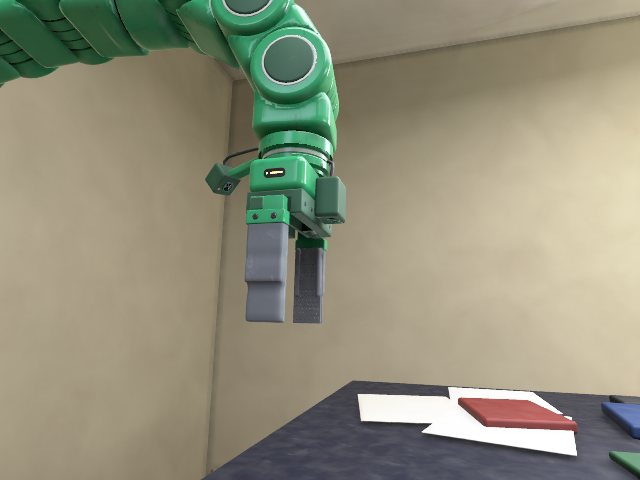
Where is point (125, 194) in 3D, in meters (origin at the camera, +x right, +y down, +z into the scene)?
(-0.910, -0.213, 1.891)

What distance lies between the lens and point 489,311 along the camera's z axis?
218.8cm

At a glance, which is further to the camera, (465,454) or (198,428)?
(198,428)

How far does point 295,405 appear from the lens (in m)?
2.376

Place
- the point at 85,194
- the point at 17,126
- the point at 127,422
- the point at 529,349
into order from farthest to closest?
1. the point at 529,349
2. the point at 127,422
3. the point at 85,194
4. the point at 17,126

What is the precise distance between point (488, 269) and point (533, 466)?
1664 millimetres

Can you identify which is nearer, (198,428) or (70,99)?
(70,99)

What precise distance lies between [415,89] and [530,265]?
1271 mm

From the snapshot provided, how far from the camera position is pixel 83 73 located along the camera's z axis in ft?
5.534

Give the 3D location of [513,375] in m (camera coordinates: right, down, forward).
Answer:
(1.004, 0.703, 2.097)

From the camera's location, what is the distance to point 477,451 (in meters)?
0.759

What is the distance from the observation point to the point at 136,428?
190.3cm

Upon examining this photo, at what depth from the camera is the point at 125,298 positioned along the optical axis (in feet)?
6.124

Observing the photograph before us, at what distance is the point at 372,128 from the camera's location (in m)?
2.589

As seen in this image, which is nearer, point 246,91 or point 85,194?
point 85,194

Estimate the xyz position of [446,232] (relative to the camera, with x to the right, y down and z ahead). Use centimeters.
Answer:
(73.0, -4.3, 233.3)

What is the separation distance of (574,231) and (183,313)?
218.1 centimetres

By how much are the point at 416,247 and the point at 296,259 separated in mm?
2042

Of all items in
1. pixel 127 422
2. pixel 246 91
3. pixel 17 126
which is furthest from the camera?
pixel 246 91

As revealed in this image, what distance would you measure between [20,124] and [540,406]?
1866mm

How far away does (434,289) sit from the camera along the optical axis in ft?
7.511

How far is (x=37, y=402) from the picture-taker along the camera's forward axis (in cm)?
144.1

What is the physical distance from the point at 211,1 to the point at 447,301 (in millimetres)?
2121
